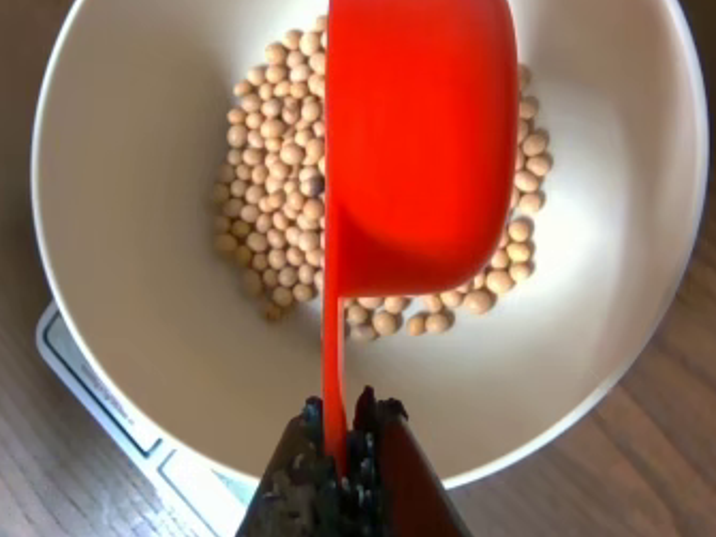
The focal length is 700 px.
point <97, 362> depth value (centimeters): 17.6
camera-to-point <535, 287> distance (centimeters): 21.0
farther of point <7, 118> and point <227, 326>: point <7, 118>
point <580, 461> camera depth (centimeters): 25.0
